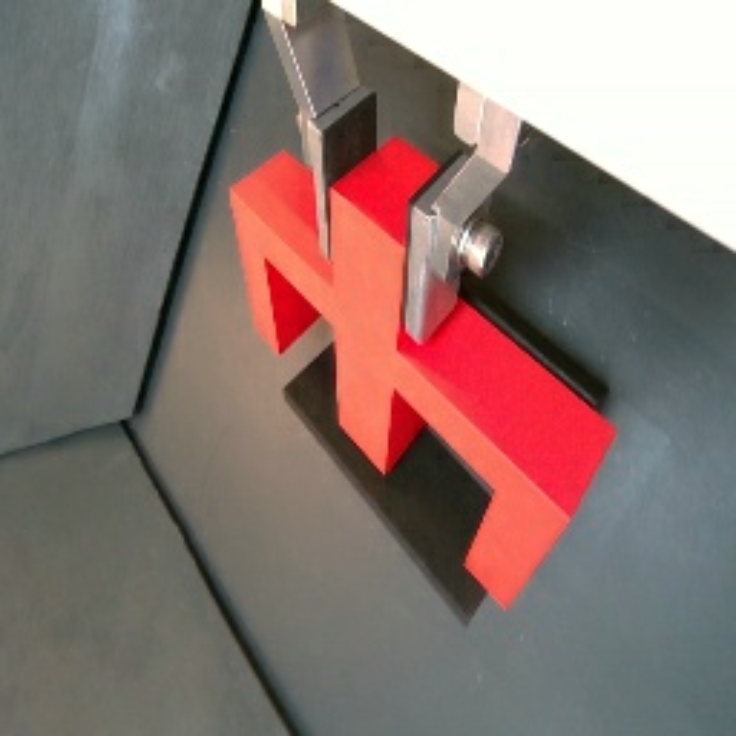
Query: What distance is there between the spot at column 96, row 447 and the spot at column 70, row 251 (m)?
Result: about 0.123m
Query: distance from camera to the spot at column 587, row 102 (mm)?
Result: about 63mm
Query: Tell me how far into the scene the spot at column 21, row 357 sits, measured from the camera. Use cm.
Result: about 34.0cm
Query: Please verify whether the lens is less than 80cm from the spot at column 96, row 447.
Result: yes
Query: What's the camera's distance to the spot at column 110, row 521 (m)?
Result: about 0.339m
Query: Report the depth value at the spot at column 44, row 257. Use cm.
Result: about 31.8cm
